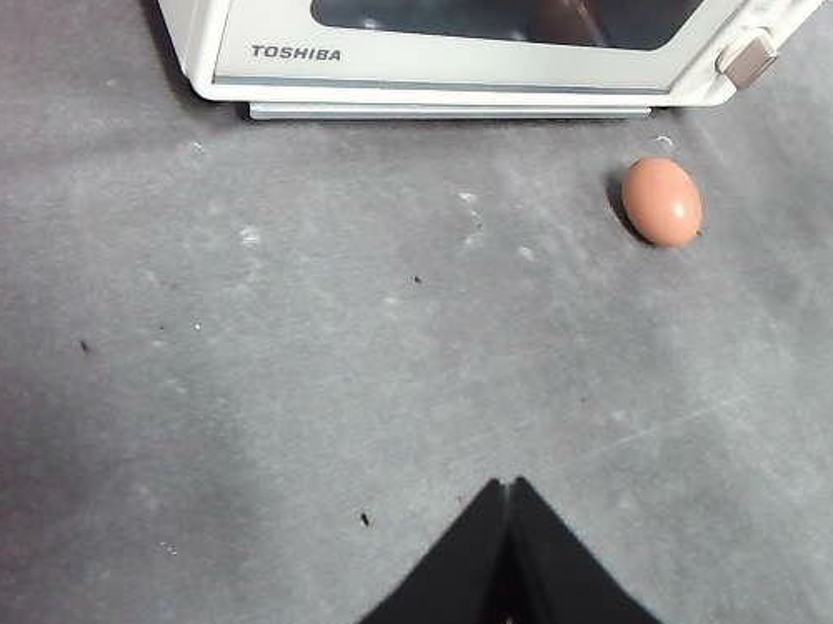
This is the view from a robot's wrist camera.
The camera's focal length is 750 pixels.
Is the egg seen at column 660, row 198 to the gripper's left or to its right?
Right
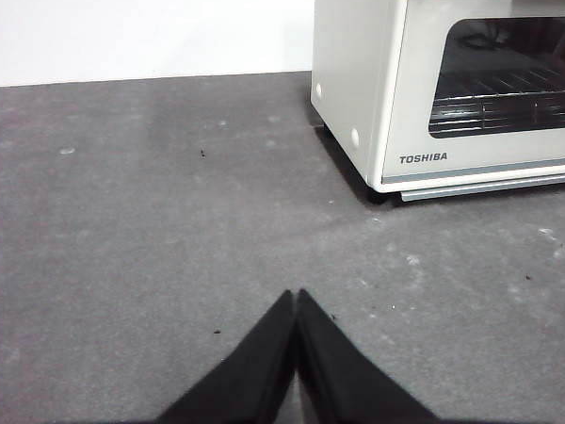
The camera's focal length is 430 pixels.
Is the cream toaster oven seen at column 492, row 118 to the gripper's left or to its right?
Right
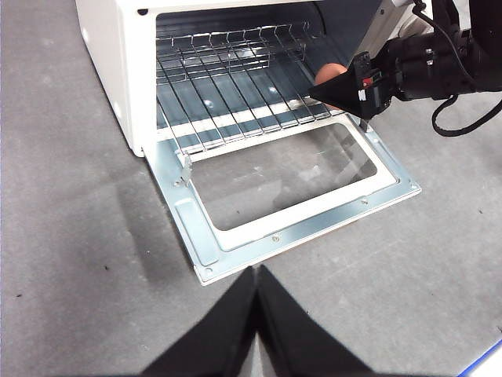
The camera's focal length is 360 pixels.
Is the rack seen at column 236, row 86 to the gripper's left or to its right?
Left
